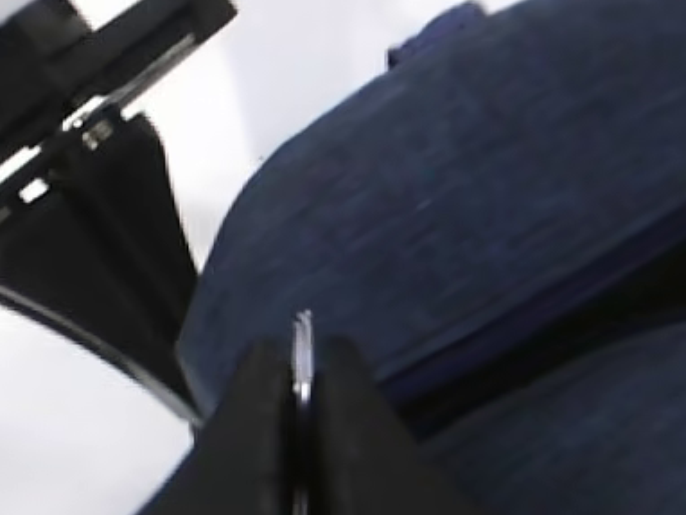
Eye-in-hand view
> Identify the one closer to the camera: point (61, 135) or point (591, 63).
Point (591, 63).
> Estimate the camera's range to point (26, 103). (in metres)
About 0.182 m.
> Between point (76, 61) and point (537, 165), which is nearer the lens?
Point (537, 165).
